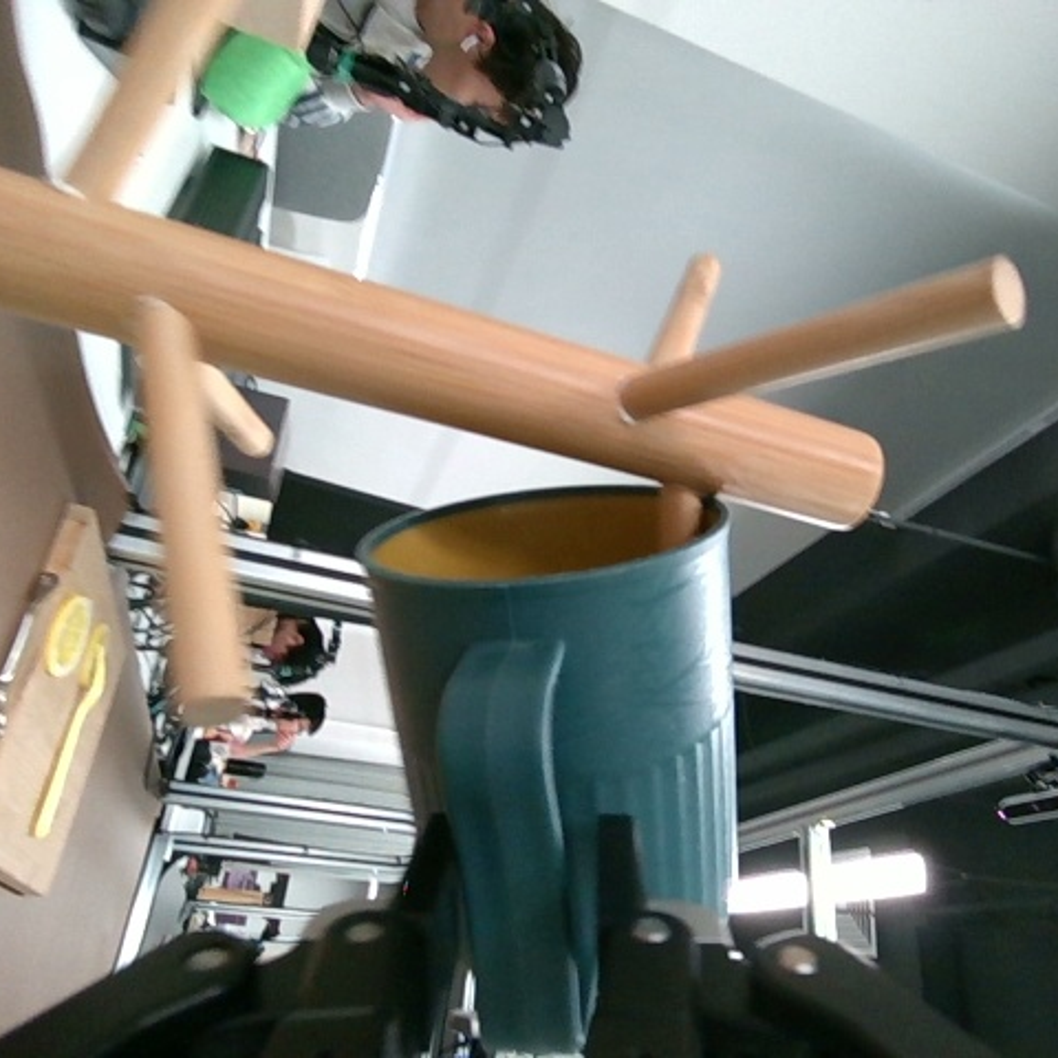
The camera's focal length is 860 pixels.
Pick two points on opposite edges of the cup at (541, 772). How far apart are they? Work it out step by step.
Physical span: about 6.2 cm
Edges: (413, 798), (733, 735)
Span in pixels = sqrt((733 - 413)^2 + (798 - 735)^2) = 326 px
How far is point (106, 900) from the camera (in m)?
1.345
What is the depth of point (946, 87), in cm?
213.4
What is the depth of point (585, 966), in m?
0.136
